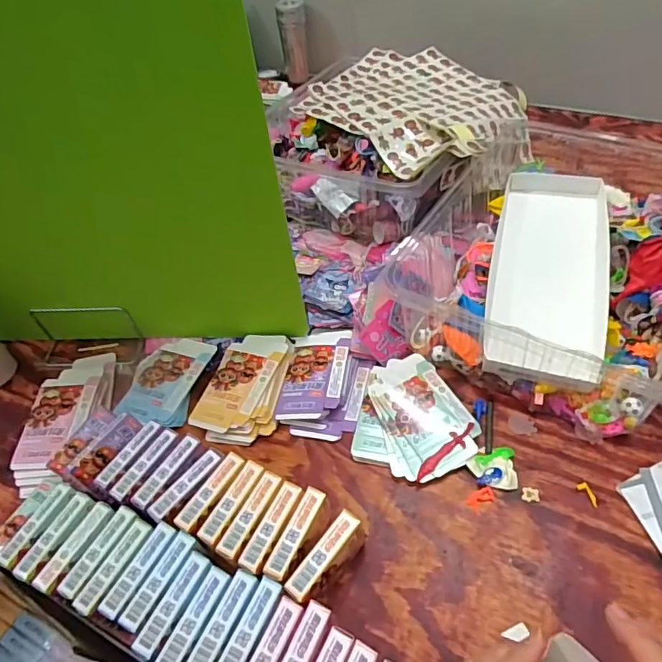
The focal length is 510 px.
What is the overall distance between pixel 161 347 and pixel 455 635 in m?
0.53

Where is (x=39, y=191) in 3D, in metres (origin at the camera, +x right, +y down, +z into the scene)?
(-0.482, -0.230, 0.846)

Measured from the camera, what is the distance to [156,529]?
0.53 m

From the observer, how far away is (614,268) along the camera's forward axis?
718 mm

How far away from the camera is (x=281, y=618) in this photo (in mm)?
458

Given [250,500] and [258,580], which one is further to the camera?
[250,500]

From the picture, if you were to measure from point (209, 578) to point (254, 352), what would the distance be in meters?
0.31

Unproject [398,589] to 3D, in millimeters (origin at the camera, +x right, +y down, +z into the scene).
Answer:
(68, 263, 523)

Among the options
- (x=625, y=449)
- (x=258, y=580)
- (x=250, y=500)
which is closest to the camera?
(x=258, y=580)

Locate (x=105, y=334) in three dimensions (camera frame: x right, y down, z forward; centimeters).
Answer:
(-33.7, 0.6, 76.4)

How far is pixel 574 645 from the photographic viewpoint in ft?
1.17

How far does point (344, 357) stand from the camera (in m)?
0.70

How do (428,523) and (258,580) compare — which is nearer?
(258,580)

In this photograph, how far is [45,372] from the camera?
2.496 feet

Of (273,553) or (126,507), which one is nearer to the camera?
(273,553)

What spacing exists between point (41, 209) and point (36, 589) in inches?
23.41

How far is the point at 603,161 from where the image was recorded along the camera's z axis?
3.203ft

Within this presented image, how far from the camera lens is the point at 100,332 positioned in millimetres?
762

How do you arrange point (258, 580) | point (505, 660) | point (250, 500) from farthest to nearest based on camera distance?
point (250, 500) > point (258, 580) > point (505, 660)

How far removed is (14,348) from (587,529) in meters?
0.83

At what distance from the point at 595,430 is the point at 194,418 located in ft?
1.63

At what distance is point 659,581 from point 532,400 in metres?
0.22

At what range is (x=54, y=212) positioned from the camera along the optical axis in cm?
83.4
